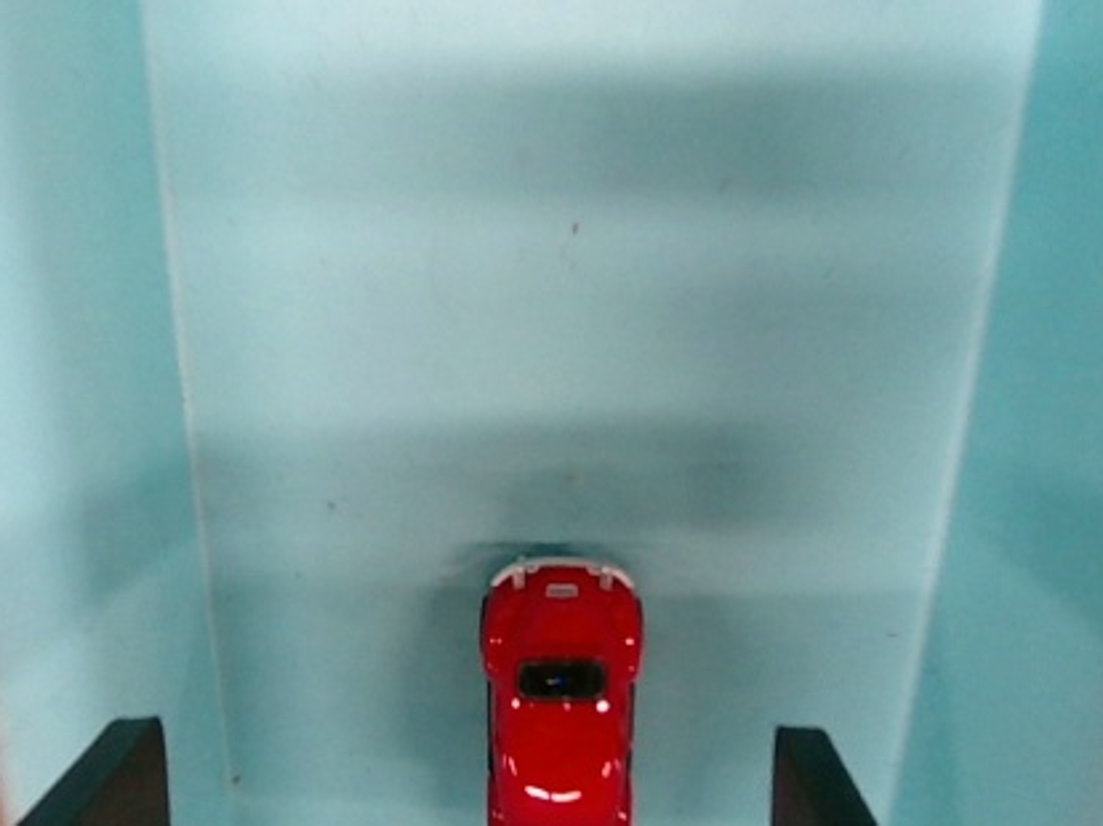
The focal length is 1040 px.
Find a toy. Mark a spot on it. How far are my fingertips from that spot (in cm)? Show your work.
Where the fingertips would meet: pixel (479, 752), depth ≈ 16.4 cm
Toy: pixel (560, 712), depth ≈ 27.7 cm
Forward = object depth - fingertip depth = 27.7 - 16.4 = 11.3 cm
Right of the fingertips ≈ 1.4 cm
Down from the fingertips ≈ 3.1 cm
Straight-line distance = √(forward² + right² + down²) = √(11.3² + 1.4² + 3.1²) = 11.8 cm
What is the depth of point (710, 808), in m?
0.34
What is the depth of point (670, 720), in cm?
32.5
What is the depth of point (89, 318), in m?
0.24
